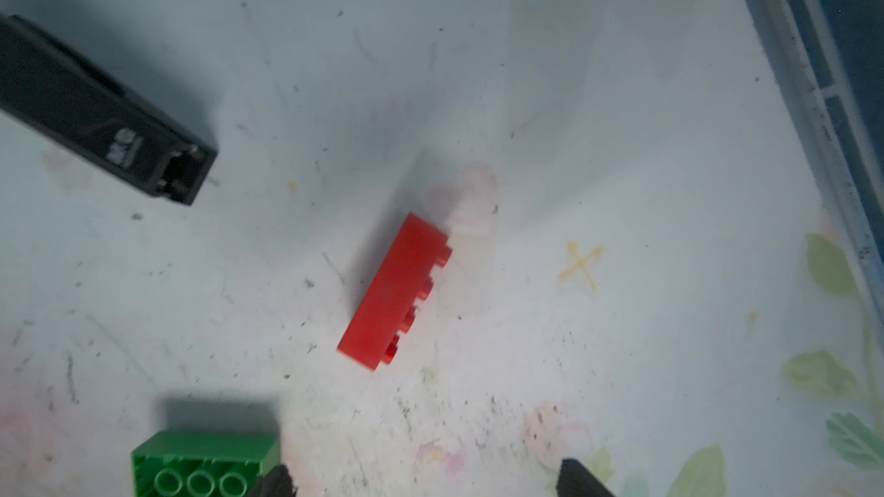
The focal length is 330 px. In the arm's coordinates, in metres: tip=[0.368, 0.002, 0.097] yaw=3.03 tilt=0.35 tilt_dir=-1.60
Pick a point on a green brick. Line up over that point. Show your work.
Green brick: at (195, 469)
Spot straight below the gripper: (424, 367)
Gap right in the image ≈ -0.117 m
Gap up in the image ≈ -0.045 m
Image right, in the arm's axes = (cos(yaw), sin(yaw)) = (cos(3.03), sin(3.03)) = (-0.994, 0.111)
Image up, in the arm's axes = (-sin(yaw), cos(yaw)) = (-0.111, -0.994)
Move = gap right × image right + gap up × image up = -0.117 × (-0.994, 0.111) + (-0.045) × (-0.111, -0.994) = (0.121, 0.032) m
New position = tip + move = (0.368, 0.002) + (0.121, 0.032) = (0.489, 0.034) m
Length of the move = √(0.121² + 0.032²) = 0.125 m
Lined up to begin with (within 0.02 m)? 0.125 ≥ 0.02, so no
